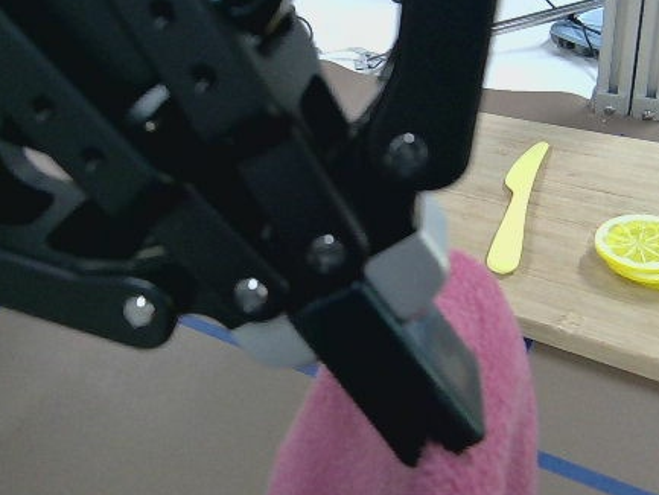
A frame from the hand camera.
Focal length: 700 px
- Ranking the point at [604, 364] and the point at [436, 32] by distance from the camera, which comes out farther? Tell me briefly.
- The point at [604, 364] sits farther back.
- Measure the straight-line distance from the point at [604, 364] to the point at [436, 32]. Tell me briefly.
- 0.402 metres or so.
- Could you estimate how far the point at [93, 87] is from the camera? Tell me briefly.
- Depth: 0.101 metres.
- Tell me the distance between the camera and the point at [46, 402]. Tell me briefly.
- 0.492 metres.
- Taking 0.69 metres as the threshold, is the point at [477, 215] beyond it from the camera? (yes/no)
- No.
- How far are the point at [477, 215] and the point at [302, 140] from each other? Tell me briefly.
- Close to 0.466 metres.
- How far off is the point at [133, 157] from whoever took this picture? Tell me briefly.
- The point at [133, 157] sits about 0.105 metres away.
- Let me check the distance from the point at [93, 87] to the point at [46, 402]. Tell me briefly.
- 0.443 metres
